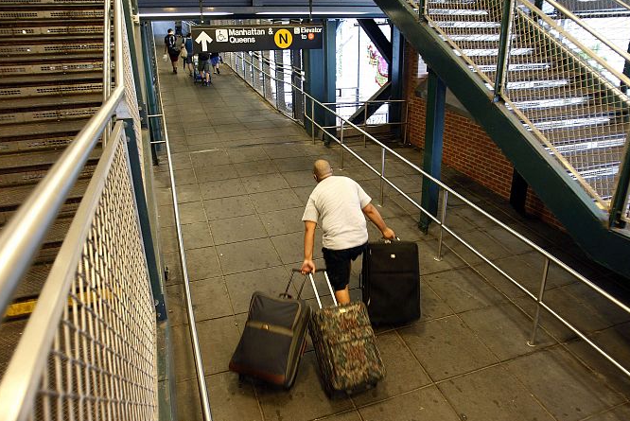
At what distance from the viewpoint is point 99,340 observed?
1170mm

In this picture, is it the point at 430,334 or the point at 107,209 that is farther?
the point at 430,334

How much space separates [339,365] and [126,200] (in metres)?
2.18

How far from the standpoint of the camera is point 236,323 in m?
4.60

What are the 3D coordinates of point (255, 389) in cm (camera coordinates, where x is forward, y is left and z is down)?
(382, 47, 143)

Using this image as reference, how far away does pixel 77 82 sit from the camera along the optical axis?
479 centimetres

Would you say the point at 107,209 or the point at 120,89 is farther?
the point at 120,89

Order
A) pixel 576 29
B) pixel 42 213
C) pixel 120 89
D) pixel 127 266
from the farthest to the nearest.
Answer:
pixel 576 29 → pixel 120 89 → pixel 127 266 → pixel 42 213

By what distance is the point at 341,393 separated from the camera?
12.2ft

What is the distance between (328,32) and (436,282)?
6.89 meters

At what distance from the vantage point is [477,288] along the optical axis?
5199 mm

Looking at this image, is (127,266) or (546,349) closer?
(127,266)

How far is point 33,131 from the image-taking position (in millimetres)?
4120

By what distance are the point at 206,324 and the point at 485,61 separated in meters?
4.28

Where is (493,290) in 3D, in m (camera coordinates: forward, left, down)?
(5.15, -1.94, 0.88)

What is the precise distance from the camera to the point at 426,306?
15.9ft

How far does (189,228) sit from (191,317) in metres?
3.49

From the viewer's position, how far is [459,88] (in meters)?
5.26

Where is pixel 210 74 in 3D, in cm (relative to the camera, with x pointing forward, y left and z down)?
(1985, 439, -573)

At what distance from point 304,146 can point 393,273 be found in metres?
6.50

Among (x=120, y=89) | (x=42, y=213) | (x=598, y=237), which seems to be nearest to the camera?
(x=42, y=213)

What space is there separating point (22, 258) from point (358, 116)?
448 inches

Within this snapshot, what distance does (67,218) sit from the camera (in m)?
3.57
